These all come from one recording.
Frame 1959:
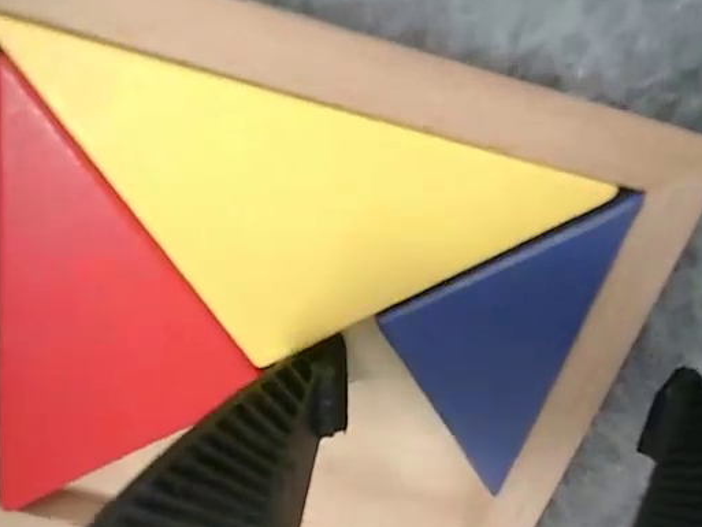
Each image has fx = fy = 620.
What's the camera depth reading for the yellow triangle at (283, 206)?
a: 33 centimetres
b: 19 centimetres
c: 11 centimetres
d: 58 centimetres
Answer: c
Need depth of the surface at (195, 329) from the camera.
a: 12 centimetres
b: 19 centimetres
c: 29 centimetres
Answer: a
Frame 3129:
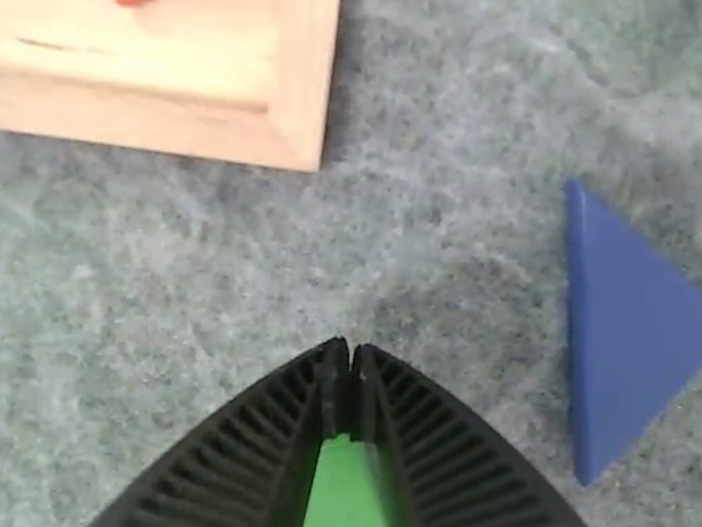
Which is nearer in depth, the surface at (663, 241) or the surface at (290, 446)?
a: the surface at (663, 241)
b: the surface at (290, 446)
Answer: b
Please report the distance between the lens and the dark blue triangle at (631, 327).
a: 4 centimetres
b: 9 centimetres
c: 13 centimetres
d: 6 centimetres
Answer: c
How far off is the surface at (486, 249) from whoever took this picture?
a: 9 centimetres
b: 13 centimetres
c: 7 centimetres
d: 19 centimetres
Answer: b
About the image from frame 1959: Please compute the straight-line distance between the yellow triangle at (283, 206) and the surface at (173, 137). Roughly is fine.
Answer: 2 centimetres
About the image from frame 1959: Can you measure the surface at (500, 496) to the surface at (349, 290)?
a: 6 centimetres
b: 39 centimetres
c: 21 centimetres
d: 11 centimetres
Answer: a
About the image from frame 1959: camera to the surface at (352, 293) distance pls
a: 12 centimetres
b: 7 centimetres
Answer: a
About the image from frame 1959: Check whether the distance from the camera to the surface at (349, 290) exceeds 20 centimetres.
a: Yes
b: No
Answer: b
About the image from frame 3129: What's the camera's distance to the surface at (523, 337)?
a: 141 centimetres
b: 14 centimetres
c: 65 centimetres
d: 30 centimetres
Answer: b
